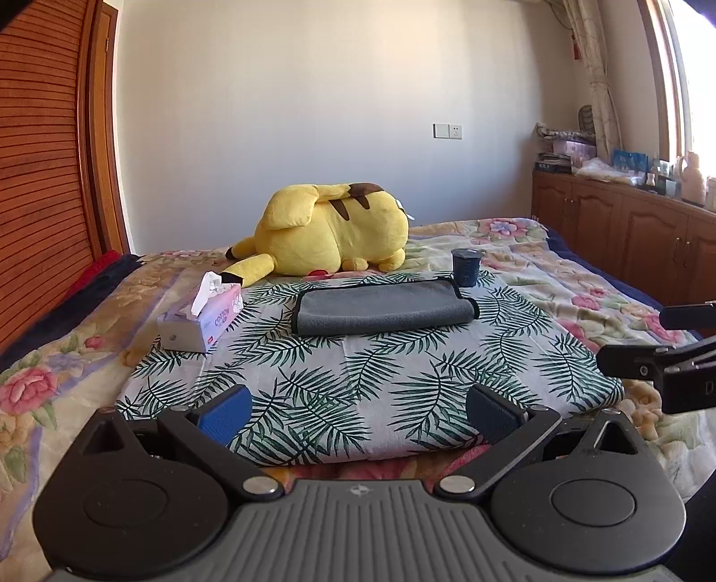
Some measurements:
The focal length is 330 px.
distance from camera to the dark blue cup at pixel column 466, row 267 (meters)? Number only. 0.634
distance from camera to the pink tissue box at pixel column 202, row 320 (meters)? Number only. 0.439
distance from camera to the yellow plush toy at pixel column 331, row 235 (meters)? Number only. 0.778
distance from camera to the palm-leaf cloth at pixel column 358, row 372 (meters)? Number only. 0.410
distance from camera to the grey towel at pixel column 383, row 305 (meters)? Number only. 0.560
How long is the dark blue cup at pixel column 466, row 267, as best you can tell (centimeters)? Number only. 7.9
